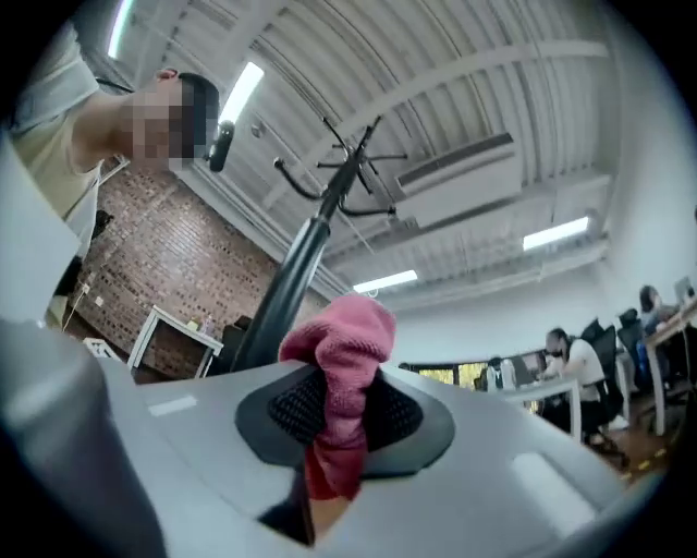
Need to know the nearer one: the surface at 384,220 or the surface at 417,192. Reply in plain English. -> From the camera's viewpoint, the closer of the surface at 384,220 and the surface at 417,192 is the surface at 417,192.
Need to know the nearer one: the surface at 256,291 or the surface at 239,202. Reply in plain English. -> From the camera's viewpoint, the closer of the surface at 256,291 and the surface at 239,202 is the surface at 239,202.
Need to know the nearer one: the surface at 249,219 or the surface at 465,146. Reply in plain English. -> From the camera's viewpoint, the closer of the surface at 249,219 and the surface at 465,146 is the surface at 465,146.
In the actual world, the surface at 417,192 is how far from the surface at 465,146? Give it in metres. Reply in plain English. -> distance from the surface at 417,192 to the surface at 465,146 is roughly 0.74 m
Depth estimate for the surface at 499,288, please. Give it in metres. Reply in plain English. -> The surface at 499,288 lies at roughly 2.31 m from the camera.
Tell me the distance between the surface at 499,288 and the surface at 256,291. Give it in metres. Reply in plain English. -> The surface at 499,288 and the surface at 256,291 are 4.13 m apart.
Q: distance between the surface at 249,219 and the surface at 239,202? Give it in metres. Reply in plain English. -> The vector from the surface at 249,219 to the surface at 239,202 has a length of 0.34 m.
